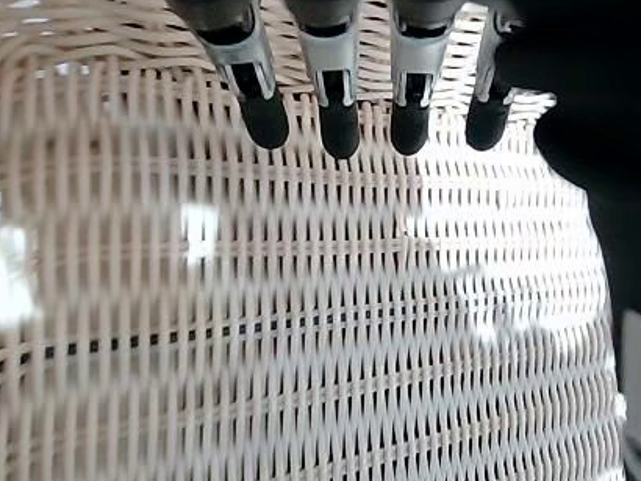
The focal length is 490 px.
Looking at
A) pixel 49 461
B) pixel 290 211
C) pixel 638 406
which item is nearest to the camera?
pixel 638 406

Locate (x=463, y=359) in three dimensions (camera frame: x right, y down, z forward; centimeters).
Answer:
(6.7, 5.6, 22.1)

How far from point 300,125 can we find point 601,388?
0.690 feet

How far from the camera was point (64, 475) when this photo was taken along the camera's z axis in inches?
6.16

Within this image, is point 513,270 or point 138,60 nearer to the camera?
point 138,60

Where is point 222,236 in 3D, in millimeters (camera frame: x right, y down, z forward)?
(-36, -1, 186)

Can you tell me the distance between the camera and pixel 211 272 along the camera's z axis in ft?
0.599

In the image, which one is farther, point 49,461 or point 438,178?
point 438,178

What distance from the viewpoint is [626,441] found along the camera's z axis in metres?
0.073

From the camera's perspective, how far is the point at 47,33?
0.533 feet

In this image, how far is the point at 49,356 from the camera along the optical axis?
160mm

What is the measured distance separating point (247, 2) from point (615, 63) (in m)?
0.069

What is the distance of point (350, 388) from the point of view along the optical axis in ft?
0.649

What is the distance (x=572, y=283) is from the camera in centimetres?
25.4

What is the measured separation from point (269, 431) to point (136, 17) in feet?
0.485

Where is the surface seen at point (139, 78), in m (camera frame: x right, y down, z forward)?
(-0.063, -0.056, 0.183)

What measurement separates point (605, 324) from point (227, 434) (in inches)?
8.28

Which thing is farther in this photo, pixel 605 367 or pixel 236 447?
pixel 605 367

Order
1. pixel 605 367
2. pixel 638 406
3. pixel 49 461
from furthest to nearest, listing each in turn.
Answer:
1. pixel 605 367
2. pixel 49 461
3. pixel 638 406

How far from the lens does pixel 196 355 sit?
6.95 inches

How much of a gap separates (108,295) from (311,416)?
8.7cm

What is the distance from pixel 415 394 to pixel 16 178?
0.169 m

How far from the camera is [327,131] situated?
0.144 meters
